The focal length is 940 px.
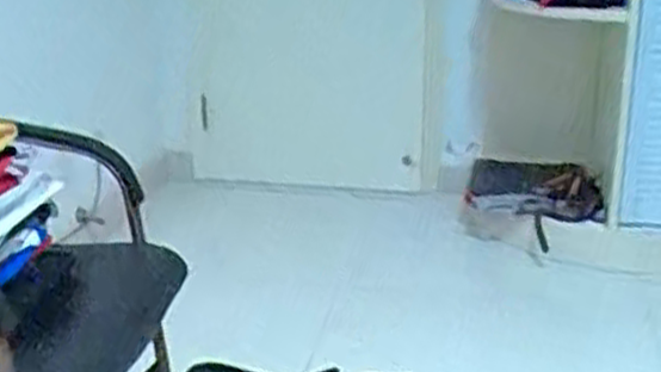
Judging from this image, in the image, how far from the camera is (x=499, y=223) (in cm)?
268.5

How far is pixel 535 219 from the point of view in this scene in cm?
248.2

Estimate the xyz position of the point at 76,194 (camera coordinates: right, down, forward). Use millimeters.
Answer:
(-696, 24, 2533)

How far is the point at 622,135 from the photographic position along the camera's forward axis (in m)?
2.52

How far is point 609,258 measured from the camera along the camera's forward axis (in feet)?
7.93

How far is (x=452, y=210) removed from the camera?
2.97 meters

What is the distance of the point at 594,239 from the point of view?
2367 mm

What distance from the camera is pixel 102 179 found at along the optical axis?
8.144 ft

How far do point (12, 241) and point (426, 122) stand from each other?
1.70 metres

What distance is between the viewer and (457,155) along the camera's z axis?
111.99 inches

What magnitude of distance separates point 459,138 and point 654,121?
2.015 ft

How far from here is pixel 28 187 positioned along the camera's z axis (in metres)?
1.43

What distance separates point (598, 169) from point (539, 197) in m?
0.31

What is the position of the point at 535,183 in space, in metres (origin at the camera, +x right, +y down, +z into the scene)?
(0.574, -0.008, 2.687)

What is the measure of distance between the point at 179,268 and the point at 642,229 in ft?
4.38

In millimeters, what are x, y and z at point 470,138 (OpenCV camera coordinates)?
(411, -138, 2800)
